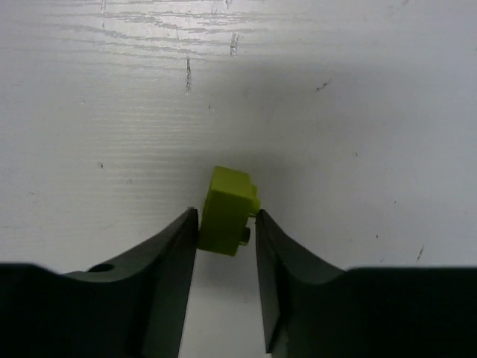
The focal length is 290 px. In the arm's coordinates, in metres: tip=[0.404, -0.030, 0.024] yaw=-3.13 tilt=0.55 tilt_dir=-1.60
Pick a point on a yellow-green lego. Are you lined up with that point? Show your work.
Yellow-green lego: pixel (226, 205)
Where the gripper would land: (226, 215)
Error right in the image ≈ 0.000 m
Error up in the image ≈ 0.014 m
Image right, in the arm's axes = (cos(yaw), sin(yaw)) = (cos(-3.13), sin(-3.13)) = (-1.000, -0.012)
Image up, in the arm's axes = (-sin(yaw), cos(yaw)) = (0.012, -1.000)
Move = error right * image right + error up * image up = 0.000 * (-1.000, -0.012) + 0.014 * (0.012, -1.000) = (0.000, -0.014) m
Target = tip + move = (0.404, -0.030) + (0.000, -0.014) = (0.404, -0.044) m
Length of the move = sqrt(0.000^2 + (-0.014)^2) = 0.014 m
Lined up (within 0.02 m)? 0.014 < 0.02, so yes
